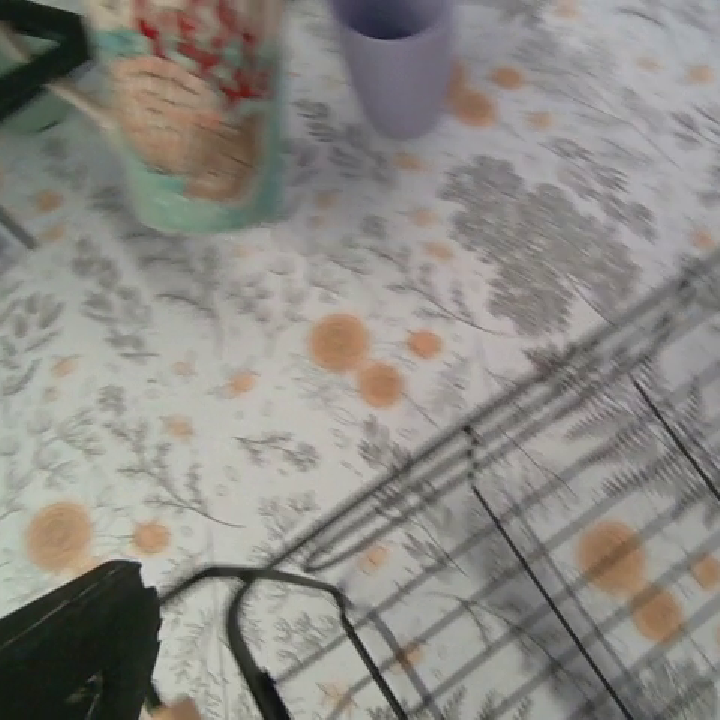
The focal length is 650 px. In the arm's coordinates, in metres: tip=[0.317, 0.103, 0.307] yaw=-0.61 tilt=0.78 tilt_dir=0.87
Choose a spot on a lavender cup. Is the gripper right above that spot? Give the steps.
Lavender cup: at (392, 59)
Going straight down, the gripper lands at: (430, 591)
Error right in the image: about -0.027 m
Error up in the image: about 0.295 m
Image right, in the arm's axes = (cos(yaw), sin(yaw)) = (cos(-0.61), sin(-0.61)) = (0.820, -0.573)
Image up, in the arm's axes = (-sin(yaw), cos(yaw)) = (0.573, 0.820)
Move = error right * image right + error up * image up = -0.027 * (0.820, -0.573) + 0.295 * (0.573, 0.820) = (0.147, 0.257) m
Target = tip + move = (0.317, 0.103) + (0.147, 0.257) = (0.464, 0.360) m
Length of the move = sqrt(0.147^2 + 0.257^2) = 0.296 m
Lined up (within 0.02 m)? 0.296 >= 0.02, so no
